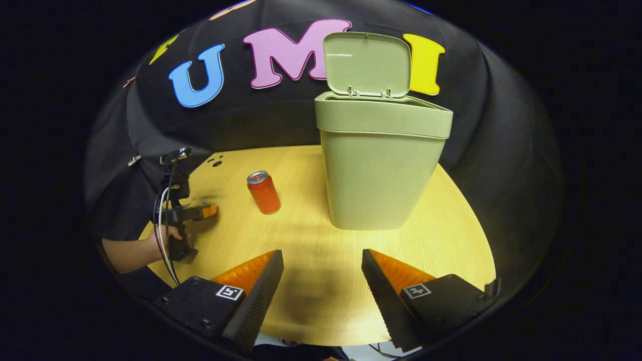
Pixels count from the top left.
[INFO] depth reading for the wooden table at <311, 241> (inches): 13
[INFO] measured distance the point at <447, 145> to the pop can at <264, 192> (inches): 29
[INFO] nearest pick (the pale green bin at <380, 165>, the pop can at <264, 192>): pale green bin
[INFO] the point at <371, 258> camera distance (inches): 5
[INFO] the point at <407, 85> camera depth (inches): 10
